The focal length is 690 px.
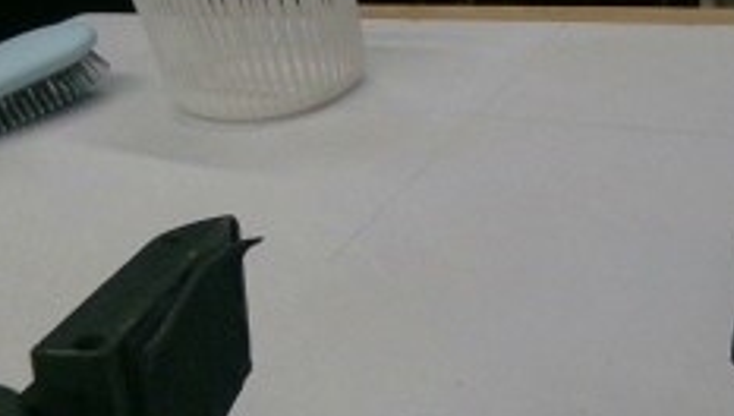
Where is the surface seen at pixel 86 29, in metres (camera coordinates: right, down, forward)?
(-0.186, -0.119, 0.485)

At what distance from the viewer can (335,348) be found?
226 millimetres

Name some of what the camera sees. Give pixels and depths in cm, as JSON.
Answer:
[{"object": "basket", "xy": [244, 11], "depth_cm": 36.4}]

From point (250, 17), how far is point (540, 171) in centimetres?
17.4

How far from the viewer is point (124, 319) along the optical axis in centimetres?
7.2

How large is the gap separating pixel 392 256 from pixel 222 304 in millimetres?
178

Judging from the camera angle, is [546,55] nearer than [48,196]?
No

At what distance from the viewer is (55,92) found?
483 millimetres

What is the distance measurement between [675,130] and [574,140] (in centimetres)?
4.7

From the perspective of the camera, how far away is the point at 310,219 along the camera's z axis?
11.84 inches

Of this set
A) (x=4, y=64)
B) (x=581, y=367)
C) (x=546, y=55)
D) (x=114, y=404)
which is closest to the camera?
(x=114, y=404)

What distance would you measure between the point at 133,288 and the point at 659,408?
0.153 meters

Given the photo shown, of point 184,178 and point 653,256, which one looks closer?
point 653,256

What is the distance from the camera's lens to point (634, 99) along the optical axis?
0.344m

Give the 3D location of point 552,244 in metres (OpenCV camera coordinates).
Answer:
(0.070, 0.014, 0.251)

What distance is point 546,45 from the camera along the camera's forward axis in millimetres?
430

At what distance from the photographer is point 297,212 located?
0.306 m

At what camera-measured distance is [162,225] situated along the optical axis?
0.318m
